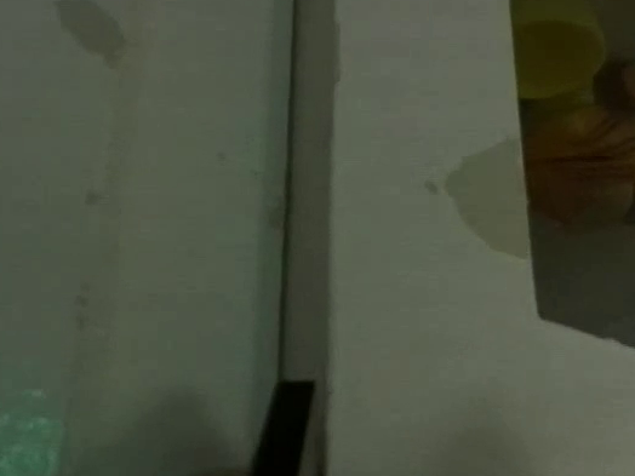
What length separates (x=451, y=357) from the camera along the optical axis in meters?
0.185

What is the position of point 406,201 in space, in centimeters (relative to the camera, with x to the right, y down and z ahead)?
(2.0, -0.8, 19.5)

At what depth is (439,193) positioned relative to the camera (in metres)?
0.201

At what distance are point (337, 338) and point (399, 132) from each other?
0.055 meters

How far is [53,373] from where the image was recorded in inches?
5.62

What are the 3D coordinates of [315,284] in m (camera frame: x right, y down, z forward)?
(0.000, 0.009, 0.180)

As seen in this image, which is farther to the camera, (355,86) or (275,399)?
(355,86)

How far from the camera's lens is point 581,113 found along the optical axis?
1.449 ft

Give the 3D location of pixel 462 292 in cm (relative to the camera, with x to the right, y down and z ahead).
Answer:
(3.2, 1.2, 19.4)

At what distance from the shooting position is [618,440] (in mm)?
202

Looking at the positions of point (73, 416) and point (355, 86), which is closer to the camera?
point (73, 416)

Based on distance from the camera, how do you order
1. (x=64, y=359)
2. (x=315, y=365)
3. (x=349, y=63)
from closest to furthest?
1. (x=64, y=359)
2. (x=315, y=365)
3. (x=349, y=63)

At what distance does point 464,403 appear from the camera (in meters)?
0.182

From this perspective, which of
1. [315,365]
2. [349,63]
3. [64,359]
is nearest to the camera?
[64,359]

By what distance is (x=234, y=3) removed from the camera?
214 mm

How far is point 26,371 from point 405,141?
9.9cm

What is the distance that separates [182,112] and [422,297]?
64 millimetres

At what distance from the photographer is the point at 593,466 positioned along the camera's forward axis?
0.195m

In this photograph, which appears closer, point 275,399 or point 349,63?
point 275,399

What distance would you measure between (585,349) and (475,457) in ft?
0.157

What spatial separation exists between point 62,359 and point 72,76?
0.051m

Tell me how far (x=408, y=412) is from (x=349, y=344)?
1.8 cm

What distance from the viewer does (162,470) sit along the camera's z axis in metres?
0.161
